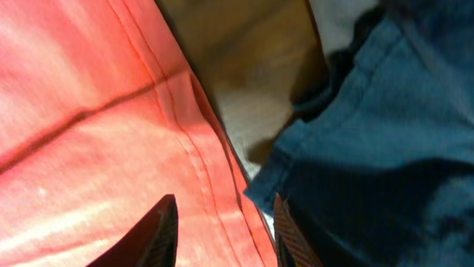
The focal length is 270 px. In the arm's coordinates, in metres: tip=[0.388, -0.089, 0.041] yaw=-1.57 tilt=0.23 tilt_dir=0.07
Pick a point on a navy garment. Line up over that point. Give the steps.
Navy garment: pixel (379, 165)
Spot straight below the gripper: (225, 161)
Error right in the image ≈ 0.077 m
Error up in the image ≈ 0.002 m
Image right, in the arm's axes = (cos(yaw), sin(yaw)) = (cos(-1.57), sin(-1.57)) = (0.001, -1.000)
Image up, in the arm's axes = (-sin(yaw), cos(yaw)) = (1.000, 0.001)
Move = error right * image right + error up * image up = 0.077 * (0.001, -1.000) + 0.002 * (1.000, 0.001) = (0.002, -0.077) m
New position = tip + move = (0.388, -0.089) + (0.002, -0.077) = (0.390, -0.166) m
Length of the move = sqrt(0.002^2 + (-0.077)^2) = 0.077 m
Lined up to begin with (within 0.02 m)? 0.077 >= 0.02, so no
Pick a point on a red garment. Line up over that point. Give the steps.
Red garment: pixel (92, 133)
Spot straight below the gripper: (225, 161)
Error right in the image ≈ -0.072 m
Error up in the image ≈ 0.014 m
Image right, in the arm's axes = (cos(yaw), sin(yaw)) = (cos(-1.57), sin(-1.57)) = (0.001, -1.000)
Image up, in the arm's axes = (-sin(yaw), cos(yaw)) = (1.000, 0.001)
Move = error right * image right + error up * image up = -0.072 * (0.001, -1.000) + 0.014 * (1.000, 0.001) = (0.014, 0.072) m
New position = tip + move = (0.388, -0.089) + (0.014, 0.072) = (0.402, -0.017) m
Length of the move = sqrt(0.014^2 + 0.072^2) = 0.073 m
Lined up to begin with (within 0.02 m)? 0.073 >= 0.02, so no
